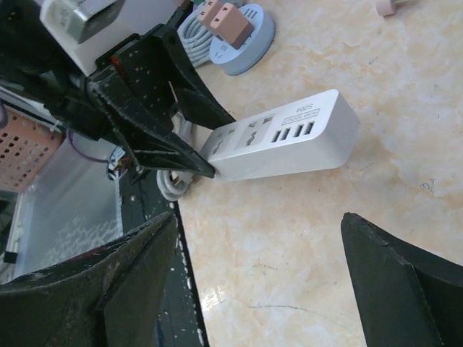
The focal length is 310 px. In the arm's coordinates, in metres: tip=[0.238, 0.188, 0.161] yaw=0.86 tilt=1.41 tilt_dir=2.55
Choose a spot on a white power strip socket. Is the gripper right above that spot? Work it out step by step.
White power strip socket: at (295, 139)
Going straight down, the gripper lands at: (366, 272)
Offset right in the image ≈ -0.002 m
Offset up in the image ≈ 0.071 m
Image right, in the arm's axes = (cos(yaw), sin(yaw)) = (cos(0.86), sin(0.86)) = (0.652, 0.758)
Image up, in the arm's axes = (-sin(yaw), cos(yaw)) = (-0.758, 0.652)
Move = offset right · image right + offset up · image up = -0.002 · (0.652, 0.758) + 0.071 · (-0.758, 0.652) = (-0.055, 0.045) m
Goal = tip + move = (0.238, 0.188) + (-0.055, 0.045) = (0.183, 0.233) m
Length of the move = √((-0.055)² + 0.045²) = 0.071 m
Lined up (within 0.02 m)? 0.071 ≥ 0.02, so no
